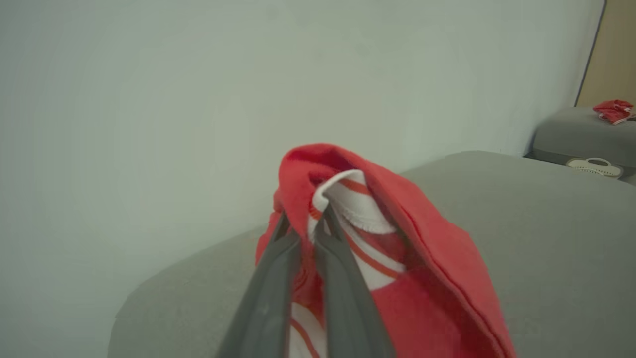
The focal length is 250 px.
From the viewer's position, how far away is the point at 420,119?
23.71 inches

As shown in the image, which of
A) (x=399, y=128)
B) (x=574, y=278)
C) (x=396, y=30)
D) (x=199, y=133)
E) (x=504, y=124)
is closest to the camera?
(x=574, y=278)

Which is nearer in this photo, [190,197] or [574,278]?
[574,278]

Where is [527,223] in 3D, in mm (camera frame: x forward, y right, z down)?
(369, 327, 39)

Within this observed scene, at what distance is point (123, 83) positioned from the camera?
0.966 feet

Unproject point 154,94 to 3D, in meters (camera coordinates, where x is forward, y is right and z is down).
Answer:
(0.317, -0.223, -0.141)

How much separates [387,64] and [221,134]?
0.365m

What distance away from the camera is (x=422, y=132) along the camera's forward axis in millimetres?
625

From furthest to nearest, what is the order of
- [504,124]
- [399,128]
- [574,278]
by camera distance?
[504,124] > [399,128] > [574,278]

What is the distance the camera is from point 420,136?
626 millimetres

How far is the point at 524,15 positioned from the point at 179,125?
975mm

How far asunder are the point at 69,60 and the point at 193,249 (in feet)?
1.030

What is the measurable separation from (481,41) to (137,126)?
803 millimetres

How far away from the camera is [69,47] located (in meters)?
0.253

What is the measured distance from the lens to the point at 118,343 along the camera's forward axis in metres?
0.242

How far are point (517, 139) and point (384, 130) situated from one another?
0.787m

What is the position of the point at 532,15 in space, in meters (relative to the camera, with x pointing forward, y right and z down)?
(0.692, 0.654, -0.564)

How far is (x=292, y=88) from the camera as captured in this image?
414 millimetres

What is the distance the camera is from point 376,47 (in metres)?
0.469

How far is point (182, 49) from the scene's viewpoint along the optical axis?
0.313 meters

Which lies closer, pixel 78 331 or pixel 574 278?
pixel 574 278

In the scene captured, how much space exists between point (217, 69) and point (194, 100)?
2.23 inches
